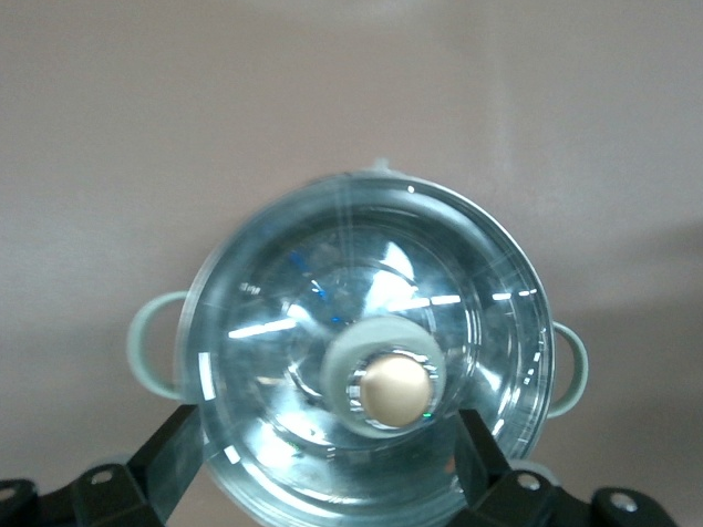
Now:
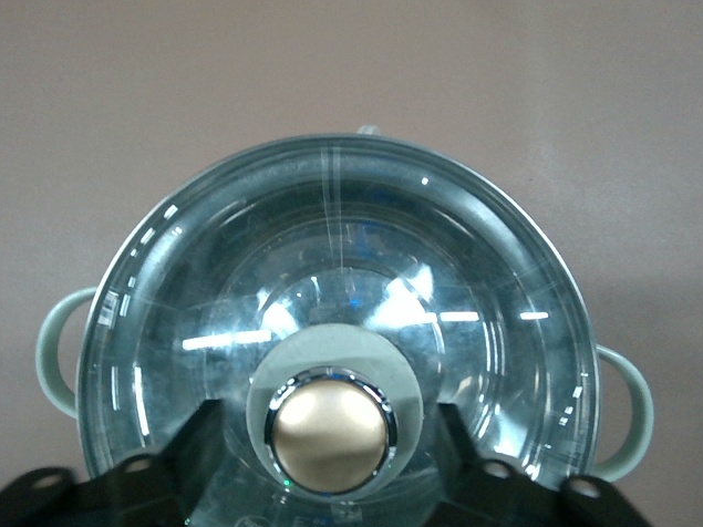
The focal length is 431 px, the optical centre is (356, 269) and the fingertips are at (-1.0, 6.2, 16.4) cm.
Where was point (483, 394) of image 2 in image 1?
[467, 356]
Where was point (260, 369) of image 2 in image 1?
[334, 350]
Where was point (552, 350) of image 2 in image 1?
[521, 323]
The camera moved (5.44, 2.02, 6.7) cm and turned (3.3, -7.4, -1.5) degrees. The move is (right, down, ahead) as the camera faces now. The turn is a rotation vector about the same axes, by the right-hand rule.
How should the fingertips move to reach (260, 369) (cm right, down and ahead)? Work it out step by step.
In image 1: (334, 350)
Lens distortion: small
Corrected for the turn = (334, 350) rotated by (-3.3, 7.4, 1.5) degrees = (387, 376)
Parallax in x = 387 - 260 = 127 px
Pixels from centre = 387 - 356 = 31 px
Depth = (focal length * move right - pixels from centre * move ahead) / parallax = (431 * 5.44 - 31 * 6.7) / 127 = (2344.64 - 207.7) / 127 = 2136.94 / 127 = 16.8 cm
Right of the camera = (x - centre x) * depth / focal length = (260 - 356) * 16.8 / 431 = -3.7 cm
Down from the camera = (y - centre y) * depth / focal length = (369 - 269) * 16.8 / 431 = 3.9 cm
From the fingertips = (right, down, depth) - fingertips = (-3.7, 3.9, 16.8) - (-1.0, 6.2, 16.4) = (-2.7, -2.3, 0.4) cm
Between the fingers? no
